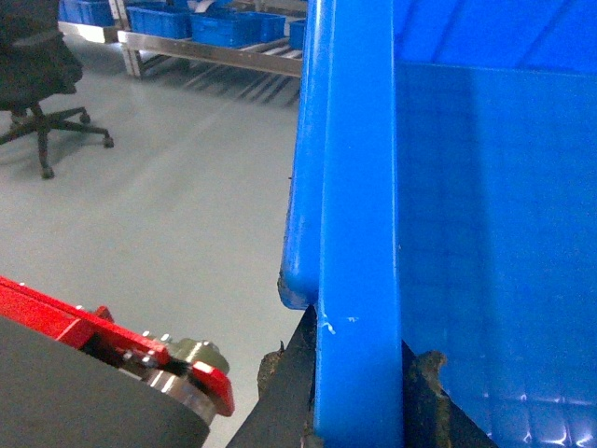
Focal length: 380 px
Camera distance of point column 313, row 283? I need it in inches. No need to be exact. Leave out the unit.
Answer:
3
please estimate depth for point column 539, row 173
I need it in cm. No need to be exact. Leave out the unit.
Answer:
25
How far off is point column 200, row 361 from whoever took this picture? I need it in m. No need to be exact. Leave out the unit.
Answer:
0.39
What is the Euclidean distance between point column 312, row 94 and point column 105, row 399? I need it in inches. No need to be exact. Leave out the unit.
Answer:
14
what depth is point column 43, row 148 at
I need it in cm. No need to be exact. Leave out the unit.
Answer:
154
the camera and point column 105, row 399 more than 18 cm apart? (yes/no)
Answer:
Yes
